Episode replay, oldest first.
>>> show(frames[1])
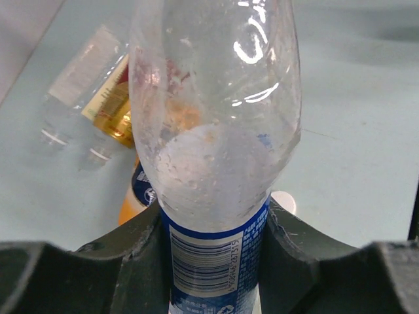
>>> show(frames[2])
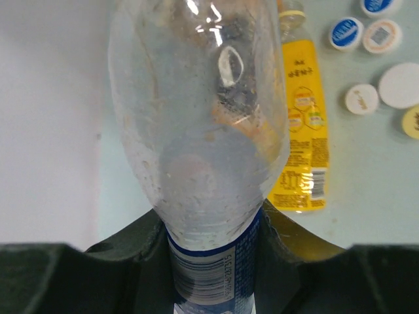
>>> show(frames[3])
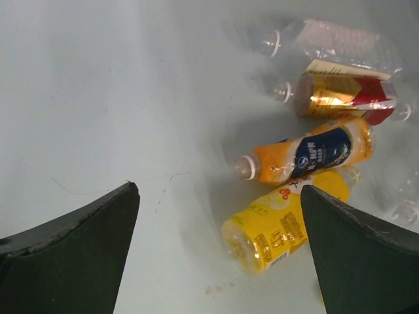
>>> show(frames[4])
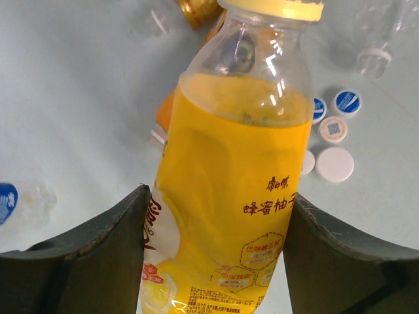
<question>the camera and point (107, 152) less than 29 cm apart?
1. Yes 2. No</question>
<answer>2. No</answer>
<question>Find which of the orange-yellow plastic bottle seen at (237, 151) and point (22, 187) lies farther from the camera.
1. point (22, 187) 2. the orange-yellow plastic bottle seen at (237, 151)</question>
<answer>1. point (22, 187)</answer>
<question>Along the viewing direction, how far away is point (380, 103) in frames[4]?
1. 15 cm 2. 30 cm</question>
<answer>2. 30 cm</answer>
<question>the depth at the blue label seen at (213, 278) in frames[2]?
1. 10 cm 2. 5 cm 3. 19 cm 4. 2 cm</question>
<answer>1. 10 cm</answer>
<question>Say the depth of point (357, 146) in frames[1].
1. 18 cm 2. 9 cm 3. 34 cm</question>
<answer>3. 34 cm</answer>
